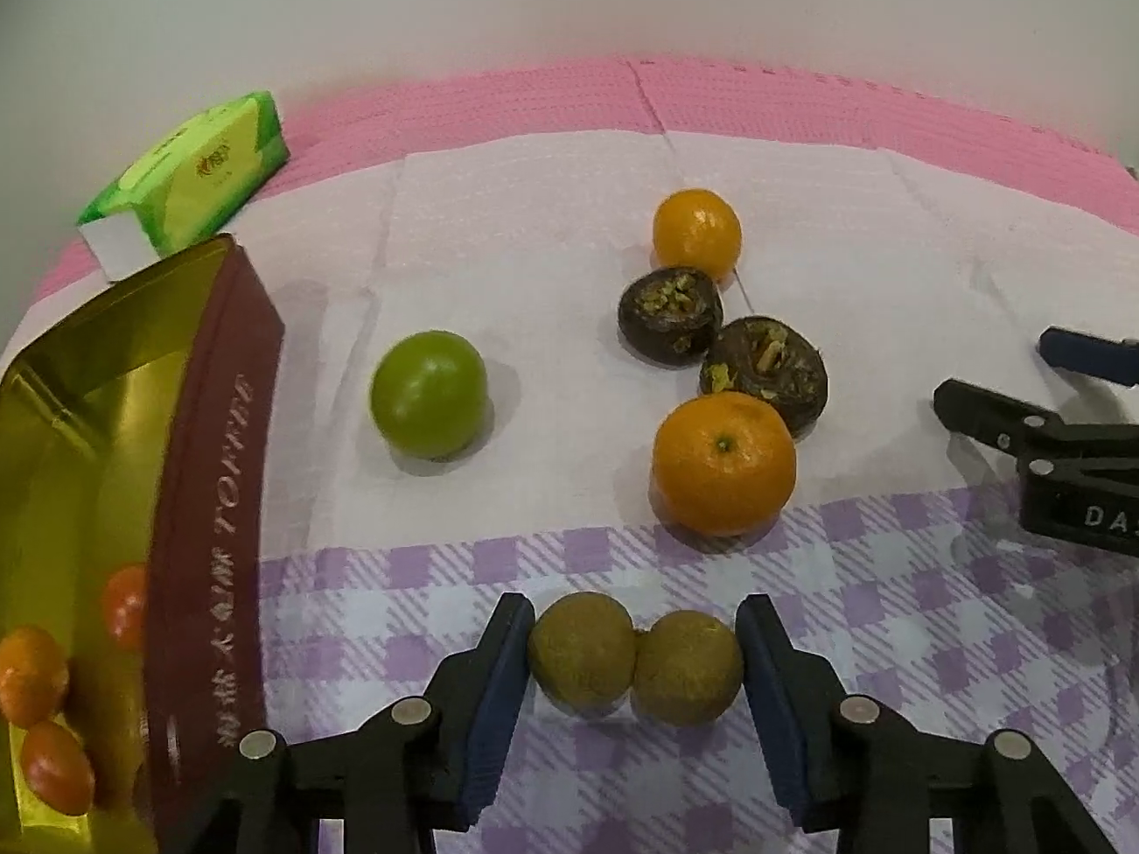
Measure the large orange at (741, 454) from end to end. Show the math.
Physical span ≈ 3.7 cm
Edge pixels: (659, 492), (789, 433)
Span in pixels = sqrt((789 - 659)^2 + (492 - 433)^2) = 143 px
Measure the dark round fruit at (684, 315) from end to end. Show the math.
Physical span ≈ 3.5 cm
Edge pixels: (618, 315), (722, 315)
Span in pixels = 722 - 618 = 104 px
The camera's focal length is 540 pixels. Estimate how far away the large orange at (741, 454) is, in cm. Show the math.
Distance = focal length * physical span / span in pixels = 540 * 3.7 / 143 = 14.0 cm
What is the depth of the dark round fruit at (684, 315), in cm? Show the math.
Distance = focal length * physical span / span in pixels = 540 * 3.5 / 104 = 18.2 cm
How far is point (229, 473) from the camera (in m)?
0.132
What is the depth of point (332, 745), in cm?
6.9
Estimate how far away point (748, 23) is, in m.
0.325
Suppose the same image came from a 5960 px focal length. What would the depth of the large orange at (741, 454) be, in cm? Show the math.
Distance = focal length * physical span / span in pixels = 5960 * 3.7 / 143 = 154.2 cm
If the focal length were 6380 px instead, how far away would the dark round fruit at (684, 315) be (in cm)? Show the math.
Distance = focal length * physical span / span in pixels = 6380 * 3.5 / 104 = 214.7 cm
